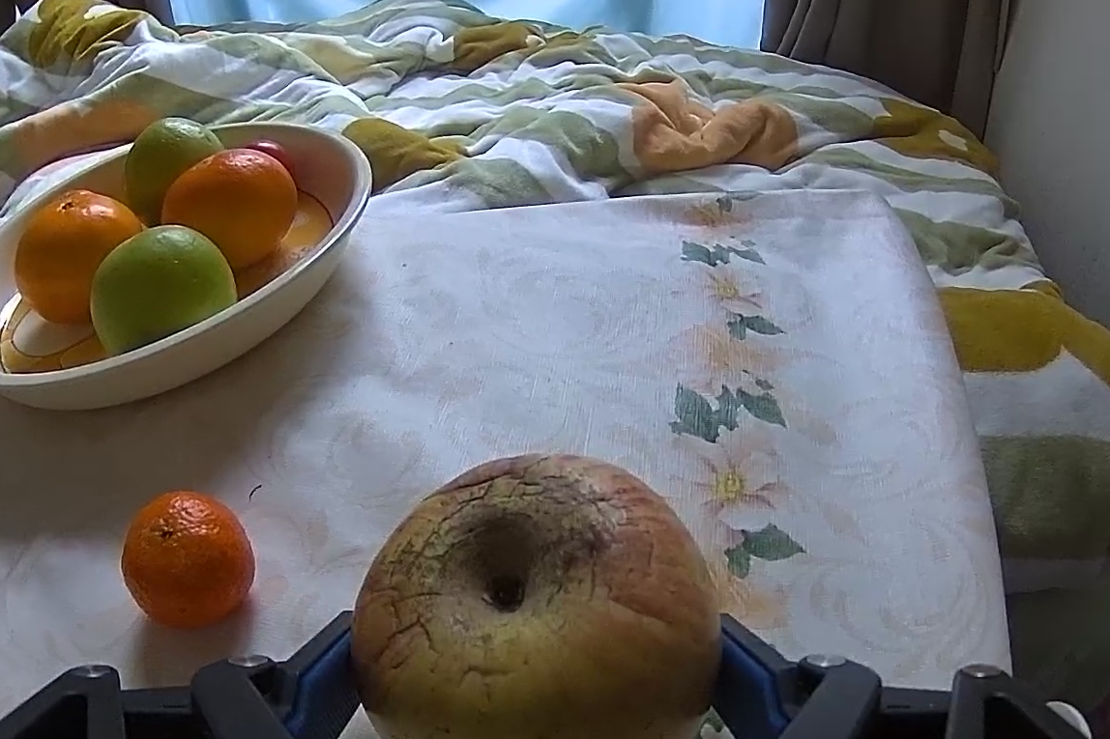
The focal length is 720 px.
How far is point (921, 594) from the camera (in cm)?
16.8
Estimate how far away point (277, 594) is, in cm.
17.9
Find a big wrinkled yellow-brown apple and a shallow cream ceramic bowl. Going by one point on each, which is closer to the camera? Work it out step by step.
Big wrinkled yellow-brown apple: at (534, 642), depth: about 9.9 cm
Shallow cream ceramic bowl: at (330, 167), depth: about 28.7 cm
Comparison: 9.9 < 28.7
Closer to the camera: big wrinkled yellow-brown apple
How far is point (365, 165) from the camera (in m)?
0.266
